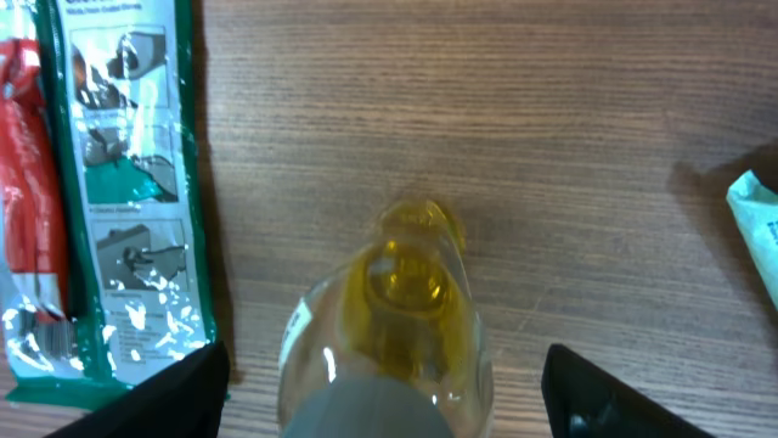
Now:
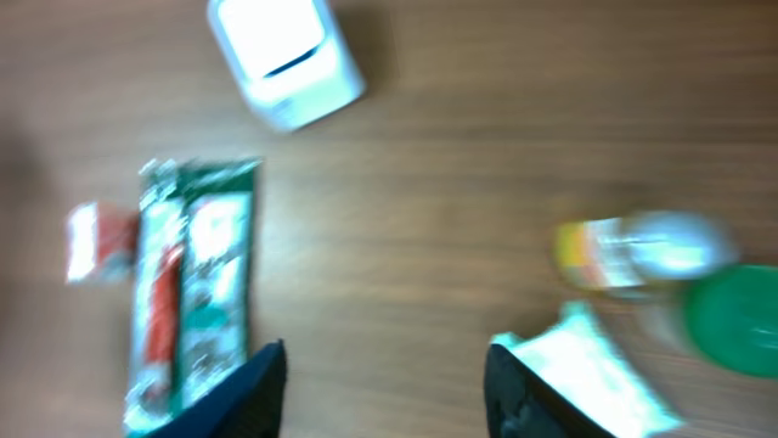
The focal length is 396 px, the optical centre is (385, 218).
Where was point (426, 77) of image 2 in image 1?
out of view
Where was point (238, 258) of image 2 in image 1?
[171, 63]
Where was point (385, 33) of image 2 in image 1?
out of view
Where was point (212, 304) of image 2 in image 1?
[129, 159]
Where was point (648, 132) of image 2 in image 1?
out of view
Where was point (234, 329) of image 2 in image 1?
[178, 204]
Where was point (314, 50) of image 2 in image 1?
out of view
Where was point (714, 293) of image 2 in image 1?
out of view
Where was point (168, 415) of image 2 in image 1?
[77, 353]
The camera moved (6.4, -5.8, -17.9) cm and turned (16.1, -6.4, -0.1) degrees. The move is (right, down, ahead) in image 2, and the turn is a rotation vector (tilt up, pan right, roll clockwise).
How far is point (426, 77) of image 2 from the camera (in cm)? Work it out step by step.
In image 1: out of view, so can't triangulate
Depth by eye ≈ 38.2 cm
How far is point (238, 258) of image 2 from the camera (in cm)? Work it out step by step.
In image 1: (171, 63)
Lens distortion: small
Without the rotation = (171, 63) rotated by (-16.1, 6.4, 0.1) degrees = (237, 186)
Disparity in y = 186 - 258 = -72 px
Pixels from centre = 186 - 218 = -32 px
Depth = (focal length * move down - pixels from centre * move ahead) / disparity = (396 * (-5.8) - (-32) * (-17.9)) / (-72) = (-2296.8 - 572.8) / (-72) = -2869.6 / (-72) = 39.9 cm
